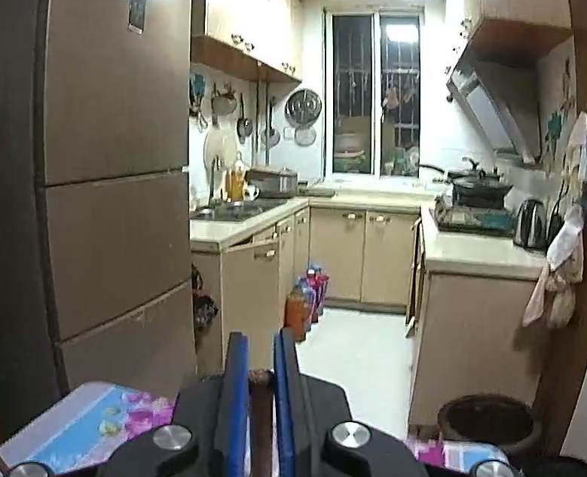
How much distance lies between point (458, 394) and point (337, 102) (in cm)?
255.8

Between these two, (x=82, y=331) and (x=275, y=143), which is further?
(x=275, y=143)

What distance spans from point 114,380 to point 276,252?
1.15 meters

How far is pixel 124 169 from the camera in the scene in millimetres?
1078

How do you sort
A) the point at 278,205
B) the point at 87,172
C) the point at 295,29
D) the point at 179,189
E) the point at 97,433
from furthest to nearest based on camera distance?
the point at 295,29
the point at 278,205
the point at 179,189
the point at 87,172
the point at 97,433

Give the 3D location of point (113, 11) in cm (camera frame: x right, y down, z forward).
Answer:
(-42.2, -54.4, 94.9)

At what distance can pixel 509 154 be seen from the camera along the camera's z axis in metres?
2.30

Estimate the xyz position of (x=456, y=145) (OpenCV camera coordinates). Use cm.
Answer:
(121.1, -68.0, 323.6)

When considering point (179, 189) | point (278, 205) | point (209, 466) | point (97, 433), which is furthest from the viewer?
point (278, 205)

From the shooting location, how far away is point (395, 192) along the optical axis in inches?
130.54

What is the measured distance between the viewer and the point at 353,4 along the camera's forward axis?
3.31 meters

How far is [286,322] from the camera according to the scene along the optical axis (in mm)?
2758

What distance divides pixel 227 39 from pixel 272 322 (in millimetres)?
1396

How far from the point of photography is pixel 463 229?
6.936ft

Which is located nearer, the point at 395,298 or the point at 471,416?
the point at 471,416

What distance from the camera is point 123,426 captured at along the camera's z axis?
2.284 ft

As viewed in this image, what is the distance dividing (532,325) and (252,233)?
1.32 meters

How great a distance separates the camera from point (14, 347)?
988mm

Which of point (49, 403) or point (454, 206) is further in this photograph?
point (454, 206)

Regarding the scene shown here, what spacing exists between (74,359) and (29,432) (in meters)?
0.34

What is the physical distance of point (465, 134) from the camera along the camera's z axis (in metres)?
3.17

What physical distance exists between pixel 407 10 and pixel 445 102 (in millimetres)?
793

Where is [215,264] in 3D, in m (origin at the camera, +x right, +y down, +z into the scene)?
(-0.317, 0.107, 1.857)
